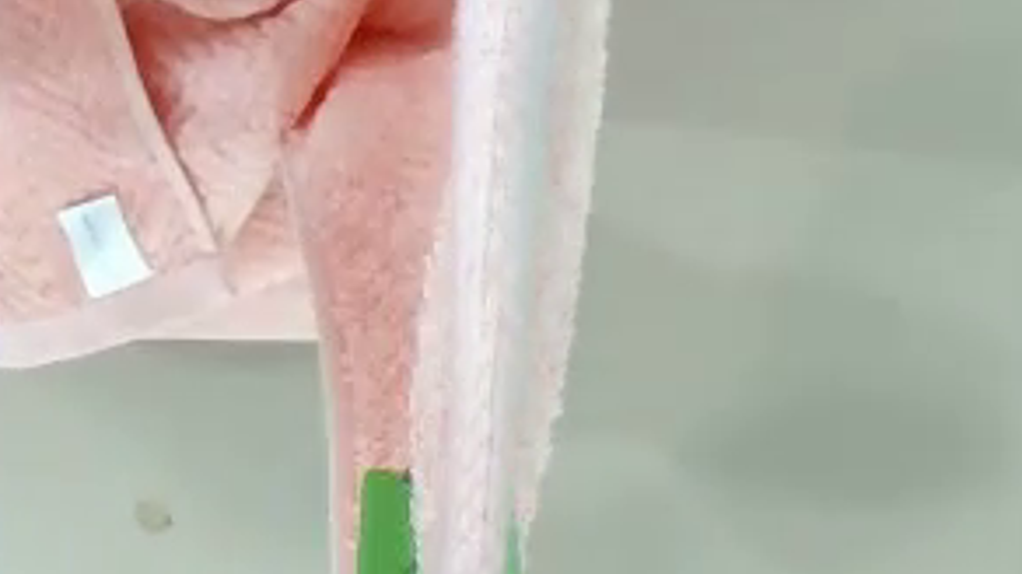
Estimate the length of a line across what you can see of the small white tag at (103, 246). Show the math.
Real span ≈ 4.4 cm
Opposite edges: (86, 199), (121, 291)
Span in the image = √((121 − 86)² + (291 − 199)²) = 98 px
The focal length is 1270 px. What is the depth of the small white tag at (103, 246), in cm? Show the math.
Depth = focal length × real span / span in the image = 1270 × 4.4 / 98 = 57.0 cm
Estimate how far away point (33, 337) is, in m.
0.577
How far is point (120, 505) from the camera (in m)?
0.590
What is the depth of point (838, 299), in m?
0.482
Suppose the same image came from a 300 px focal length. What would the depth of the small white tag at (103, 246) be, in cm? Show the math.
Depth = focal length × real span / span in the image = 300 × 4.4 / 98 = 13.5 cm
